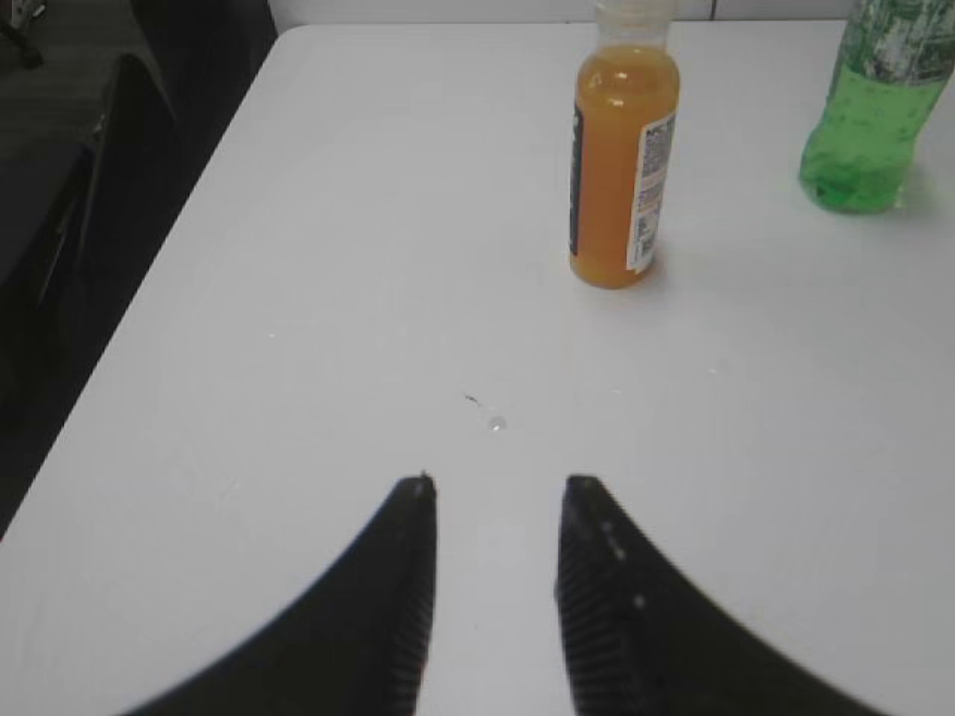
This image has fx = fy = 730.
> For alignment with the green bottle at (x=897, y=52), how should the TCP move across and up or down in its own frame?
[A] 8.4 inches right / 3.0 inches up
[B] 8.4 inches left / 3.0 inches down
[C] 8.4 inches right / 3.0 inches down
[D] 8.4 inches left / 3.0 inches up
A
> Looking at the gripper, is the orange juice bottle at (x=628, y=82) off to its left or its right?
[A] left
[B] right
B
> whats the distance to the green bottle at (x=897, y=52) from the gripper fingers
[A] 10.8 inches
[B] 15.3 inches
B
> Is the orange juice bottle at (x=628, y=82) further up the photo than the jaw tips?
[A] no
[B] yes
B
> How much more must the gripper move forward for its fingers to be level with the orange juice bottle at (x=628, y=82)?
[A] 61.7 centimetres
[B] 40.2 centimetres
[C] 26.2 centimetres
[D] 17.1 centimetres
C
